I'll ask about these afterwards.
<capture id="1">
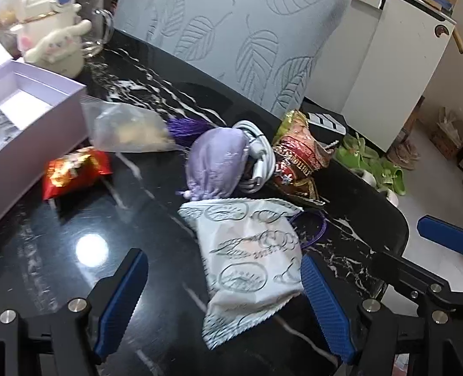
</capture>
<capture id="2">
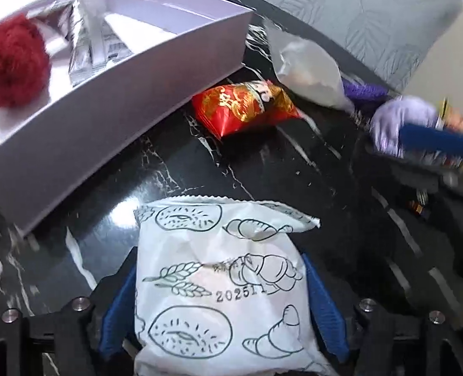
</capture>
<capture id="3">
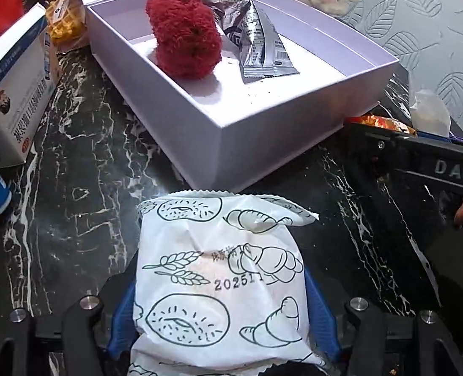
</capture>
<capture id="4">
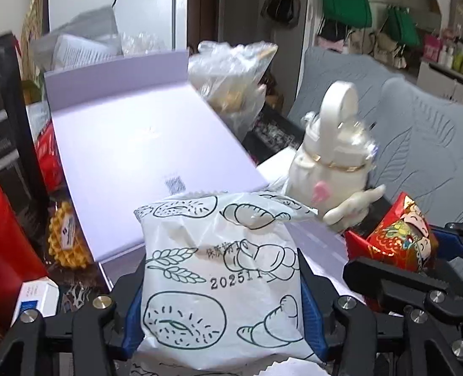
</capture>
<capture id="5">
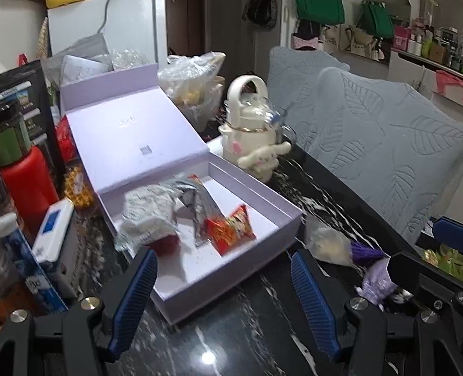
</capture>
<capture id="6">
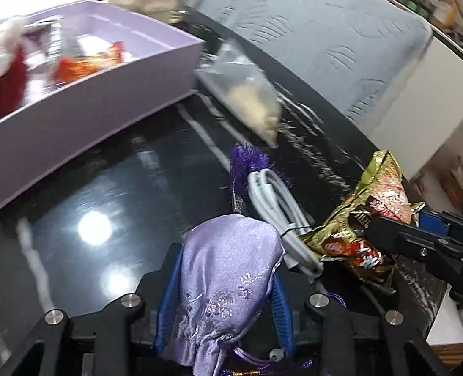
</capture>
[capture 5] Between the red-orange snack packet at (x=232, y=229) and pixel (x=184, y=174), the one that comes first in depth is the red-orange snack packet at (x=232, y=229).
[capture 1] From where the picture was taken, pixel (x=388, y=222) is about 9.4 inches away.
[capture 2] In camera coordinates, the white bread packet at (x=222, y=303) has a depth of 3.2 inches.
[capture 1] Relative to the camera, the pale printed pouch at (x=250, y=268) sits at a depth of 5.8 inches.
